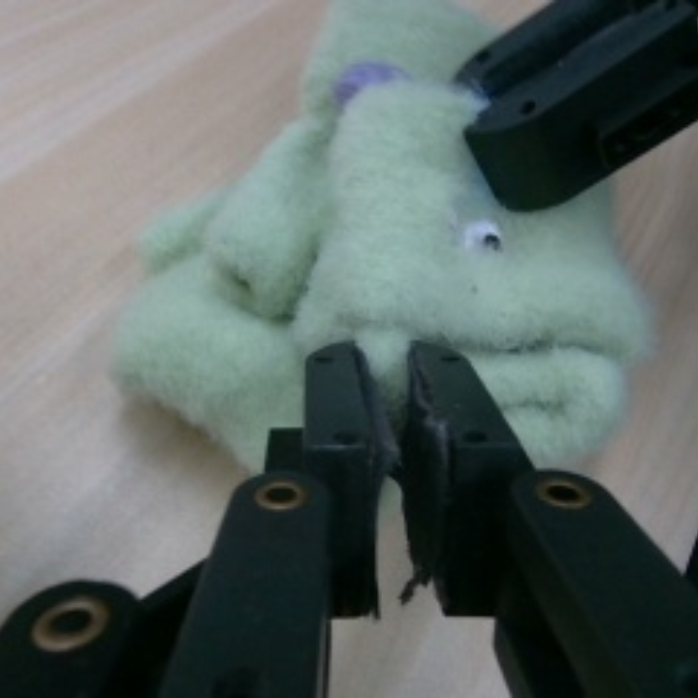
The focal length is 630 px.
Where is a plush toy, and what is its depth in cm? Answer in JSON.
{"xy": [359, 245], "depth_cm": 10.5}
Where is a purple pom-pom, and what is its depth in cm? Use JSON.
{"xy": [367, 74], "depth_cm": 13.0}
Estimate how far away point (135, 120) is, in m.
0.183
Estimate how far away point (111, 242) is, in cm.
16.1
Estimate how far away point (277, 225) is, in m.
0.118
